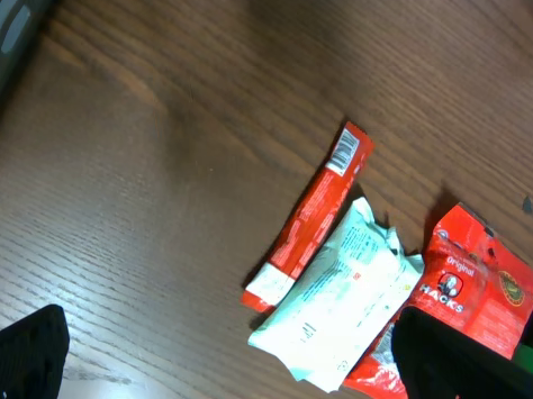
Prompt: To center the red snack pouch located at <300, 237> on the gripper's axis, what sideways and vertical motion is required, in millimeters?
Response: right: 54 mm, down: 72 mm

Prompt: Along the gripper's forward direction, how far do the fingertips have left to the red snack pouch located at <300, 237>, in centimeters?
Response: ~15.7 cm

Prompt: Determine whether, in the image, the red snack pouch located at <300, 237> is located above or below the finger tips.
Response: above

